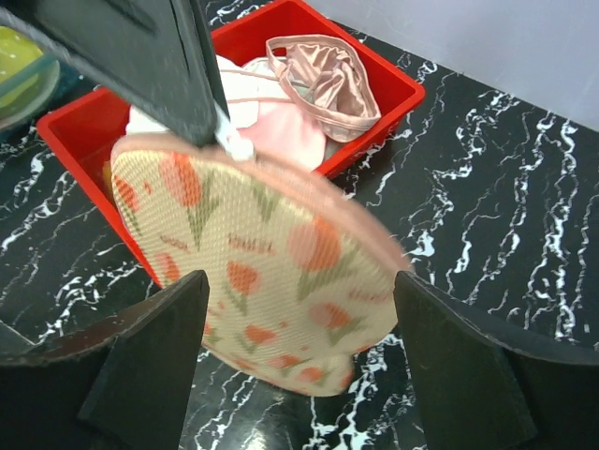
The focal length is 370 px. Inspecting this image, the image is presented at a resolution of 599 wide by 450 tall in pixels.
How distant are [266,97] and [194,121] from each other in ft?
1.253

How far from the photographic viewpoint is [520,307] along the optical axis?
0.465m

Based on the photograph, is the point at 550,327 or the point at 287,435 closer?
the point at 287,435

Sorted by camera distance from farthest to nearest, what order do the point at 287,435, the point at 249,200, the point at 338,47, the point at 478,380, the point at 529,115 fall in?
the point at 529,115
the point at 338,47
the point at 287,435
the point at 249,200
the point at 478,380

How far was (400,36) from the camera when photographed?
66.0 cm

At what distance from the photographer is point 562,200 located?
54.4 centimetres

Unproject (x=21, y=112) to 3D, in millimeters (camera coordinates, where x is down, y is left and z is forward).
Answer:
(-169, 411, 528)

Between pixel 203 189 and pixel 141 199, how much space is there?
0.117 feet

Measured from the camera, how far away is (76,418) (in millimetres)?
64

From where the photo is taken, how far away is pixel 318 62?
583 mm

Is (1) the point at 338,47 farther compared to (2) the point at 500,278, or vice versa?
(1) the point at 338,47

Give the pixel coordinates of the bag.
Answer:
[263,272]

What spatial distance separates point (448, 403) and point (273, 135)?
406 millimetres

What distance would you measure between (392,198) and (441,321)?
443 mm

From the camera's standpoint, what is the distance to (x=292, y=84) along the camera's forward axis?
50.3 cm

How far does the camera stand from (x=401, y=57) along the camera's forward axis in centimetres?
66.2

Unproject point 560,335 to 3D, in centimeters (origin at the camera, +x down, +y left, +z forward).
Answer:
(13.2, -32.1, 45.2)

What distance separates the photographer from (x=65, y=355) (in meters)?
0.066
